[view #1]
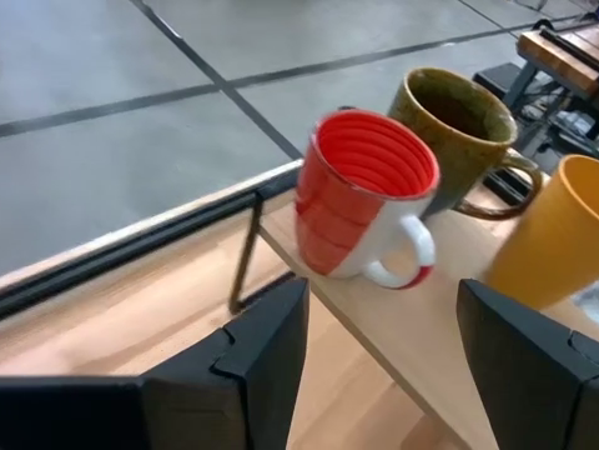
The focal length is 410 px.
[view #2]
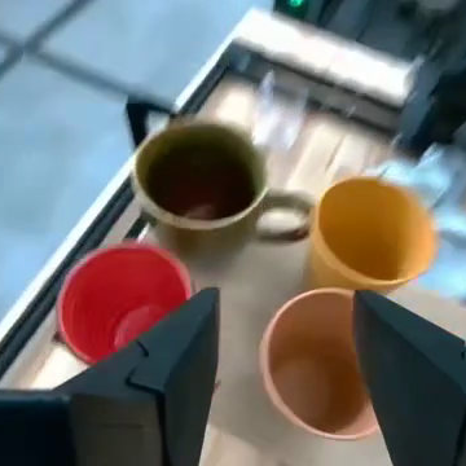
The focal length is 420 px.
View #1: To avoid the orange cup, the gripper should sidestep left.
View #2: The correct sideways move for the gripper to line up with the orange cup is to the right.
